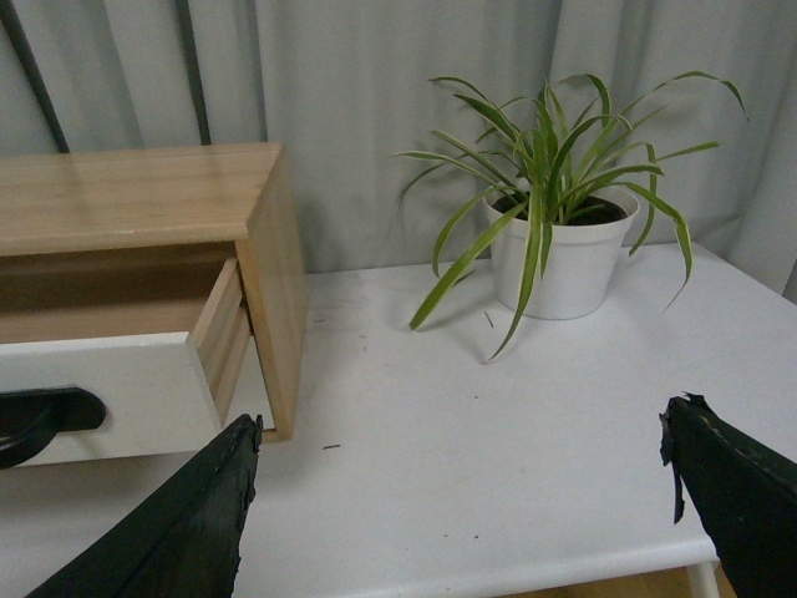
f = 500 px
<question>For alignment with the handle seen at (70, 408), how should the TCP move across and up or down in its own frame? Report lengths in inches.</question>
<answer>Move the gripper 6.9 in to the left and 4.0 in down.</answer>
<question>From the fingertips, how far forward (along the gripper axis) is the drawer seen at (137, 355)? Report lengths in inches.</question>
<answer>4.7 in in the pointing direction.</answer>
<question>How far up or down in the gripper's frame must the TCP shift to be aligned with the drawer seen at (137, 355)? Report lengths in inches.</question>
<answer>Move the gripper 2.8 in down.</answer>
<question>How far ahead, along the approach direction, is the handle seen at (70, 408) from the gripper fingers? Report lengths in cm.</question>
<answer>About 11.5 cm, forward only.</answer>
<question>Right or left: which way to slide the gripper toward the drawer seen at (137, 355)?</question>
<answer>Pretty sure it's left.</answer>
